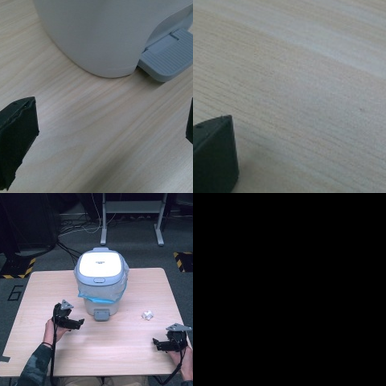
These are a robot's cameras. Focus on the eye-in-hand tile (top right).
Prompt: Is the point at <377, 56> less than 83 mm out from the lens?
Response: nope

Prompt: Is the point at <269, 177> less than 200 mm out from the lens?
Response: yep

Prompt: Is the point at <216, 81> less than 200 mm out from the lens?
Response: yep

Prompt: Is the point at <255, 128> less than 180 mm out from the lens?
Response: yep

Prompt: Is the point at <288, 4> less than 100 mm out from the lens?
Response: nope

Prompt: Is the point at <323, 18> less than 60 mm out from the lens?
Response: nope

